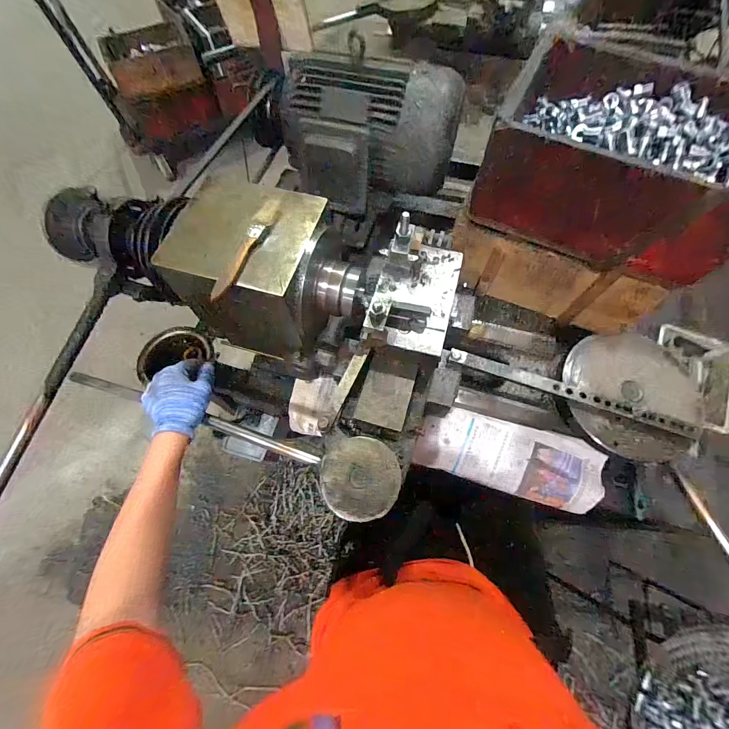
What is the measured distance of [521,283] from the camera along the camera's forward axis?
64.9 cm

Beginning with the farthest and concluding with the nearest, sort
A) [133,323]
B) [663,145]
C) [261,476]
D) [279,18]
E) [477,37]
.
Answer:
[261,476], [477,37], [279,18], [133,323], [663,145]

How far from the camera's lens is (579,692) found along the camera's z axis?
0.51 m

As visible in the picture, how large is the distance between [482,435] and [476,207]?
0.37 m

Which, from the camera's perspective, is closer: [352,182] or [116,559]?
[116,559]

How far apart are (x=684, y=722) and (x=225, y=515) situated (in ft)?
3.97

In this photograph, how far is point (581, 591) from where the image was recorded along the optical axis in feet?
1.86

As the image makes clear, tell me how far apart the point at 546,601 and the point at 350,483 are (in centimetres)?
44.5

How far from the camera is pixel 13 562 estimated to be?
0.46 meters

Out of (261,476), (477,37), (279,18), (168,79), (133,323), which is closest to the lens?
(133,323)

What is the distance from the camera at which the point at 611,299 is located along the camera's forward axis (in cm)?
58.6

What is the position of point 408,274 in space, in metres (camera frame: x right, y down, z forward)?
(0.065, -0.132, 0.506)

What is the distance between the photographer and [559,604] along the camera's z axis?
1.866 ft

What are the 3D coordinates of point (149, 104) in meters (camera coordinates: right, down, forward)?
(-1.086, -1.311, 1.727)

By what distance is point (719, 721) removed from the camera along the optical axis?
488mm

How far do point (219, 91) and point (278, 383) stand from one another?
71.34 inches

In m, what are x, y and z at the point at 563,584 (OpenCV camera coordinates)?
(0.338, 0.374, 0.579)

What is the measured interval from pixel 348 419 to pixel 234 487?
0.98m

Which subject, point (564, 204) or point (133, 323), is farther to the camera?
point (133, 323)

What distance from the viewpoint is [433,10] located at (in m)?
0.94

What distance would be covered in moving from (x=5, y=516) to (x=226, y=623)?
925 millimetres

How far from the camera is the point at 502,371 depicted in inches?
19.34

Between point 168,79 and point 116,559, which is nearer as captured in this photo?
point 116,559
